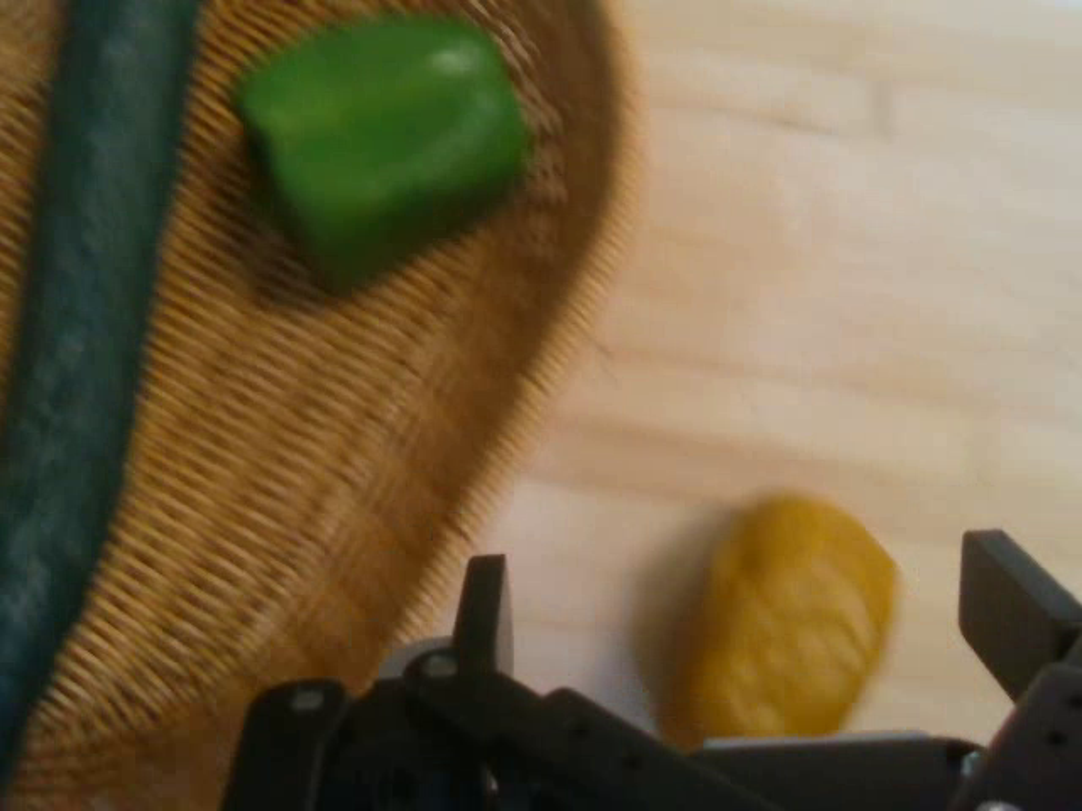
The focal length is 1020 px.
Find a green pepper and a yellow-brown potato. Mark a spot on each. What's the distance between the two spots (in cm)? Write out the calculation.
Green pepper: at (381, 137), depth ≈ 28.7 cm
Yellow-brown potato: at (793, 614), depth ≈ 28.8 cm
Gap across the image ≈ 17.7 cm
Depth gap = 28.8 − 28.7 = 0.1 cm
Straight-line distance = √(gap across the image² + depth gap²) = √(17.7² + 0.1²) = 17.7 cm
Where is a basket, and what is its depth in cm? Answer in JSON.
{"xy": [340, 490], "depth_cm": 32.8}
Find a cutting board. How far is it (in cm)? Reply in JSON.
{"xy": [846, 288], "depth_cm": 36.0}
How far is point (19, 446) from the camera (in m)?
0.263
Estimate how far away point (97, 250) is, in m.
0.272
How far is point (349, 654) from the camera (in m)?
0.309
